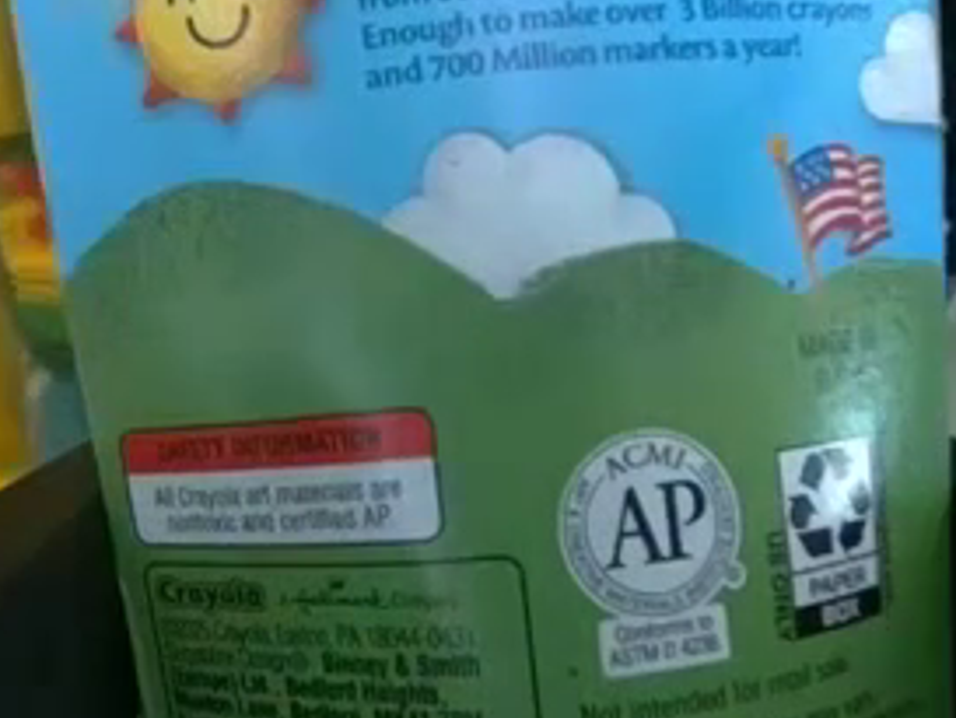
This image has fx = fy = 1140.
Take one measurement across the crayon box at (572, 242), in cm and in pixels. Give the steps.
True size ~ 6.4 cm
Edges: (57, 258), (939, 231)
Apparent size = sqrt((939 - 57)**2 + (258 - 231)**2) = 882 px
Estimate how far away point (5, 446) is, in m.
0.185
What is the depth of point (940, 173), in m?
0.084
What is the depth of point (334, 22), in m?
0.076
